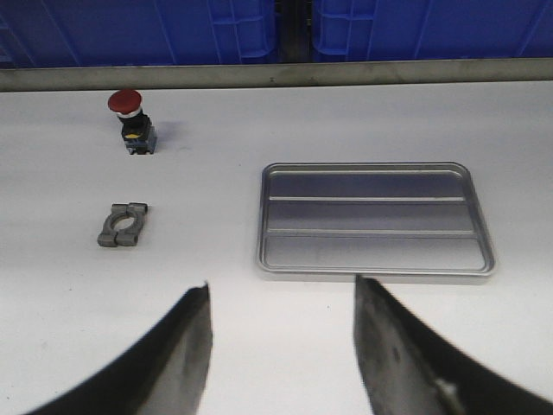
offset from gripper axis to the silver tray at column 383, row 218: Right by 11 cm, then down by 11 cm
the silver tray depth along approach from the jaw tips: 32 cm
